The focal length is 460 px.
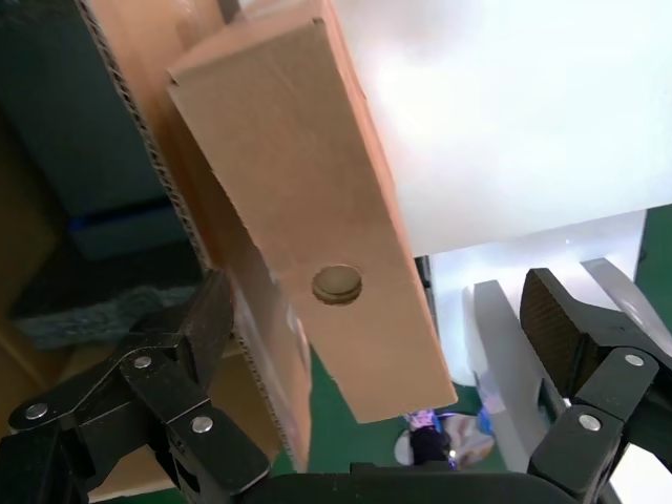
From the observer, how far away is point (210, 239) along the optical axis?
8.37 inches

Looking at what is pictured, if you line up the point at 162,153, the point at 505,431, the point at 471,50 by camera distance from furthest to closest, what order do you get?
the point at 505,431, the point at 471,50, the point at 162,153

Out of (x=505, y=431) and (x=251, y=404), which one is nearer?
(x=251, y=404)

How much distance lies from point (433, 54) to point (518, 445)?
2.040ft

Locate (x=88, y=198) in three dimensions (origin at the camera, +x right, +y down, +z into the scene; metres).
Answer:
(-0.245, -0.053, 0.454)

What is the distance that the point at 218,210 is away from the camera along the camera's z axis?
229mm

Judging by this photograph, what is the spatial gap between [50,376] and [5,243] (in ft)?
0.468

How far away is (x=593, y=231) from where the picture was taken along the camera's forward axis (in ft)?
2.796

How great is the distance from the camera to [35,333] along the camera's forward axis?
42.3 cm

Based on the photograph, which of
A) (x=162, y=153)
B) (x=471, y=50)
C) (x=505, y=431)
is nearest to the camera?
(x=162, y=153)

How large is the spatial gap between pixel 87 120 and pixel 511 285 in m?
0.794

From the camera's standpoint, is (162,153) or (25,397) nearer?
(162,153)

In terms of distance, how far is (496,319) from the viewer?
87.3 cm

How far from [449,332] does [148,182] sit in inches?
29.84

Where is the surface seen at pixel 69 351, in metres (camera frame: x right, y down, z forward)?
(-0.292, 0.109, 0.501)

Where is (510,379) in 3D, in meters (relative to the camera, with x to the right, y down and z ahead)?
(0.301, 0.220, 0.779)

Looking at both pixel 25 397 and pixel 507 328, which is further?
pixel 507 328

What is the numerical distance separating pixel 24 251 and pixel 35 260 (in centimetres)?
1.4

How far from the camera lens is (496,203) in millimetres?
458

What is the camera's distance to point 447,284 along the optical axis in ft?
3.121

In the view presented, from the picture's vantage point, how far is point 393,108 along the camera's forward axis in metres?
0.392

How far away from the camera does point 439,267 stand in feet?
3.046
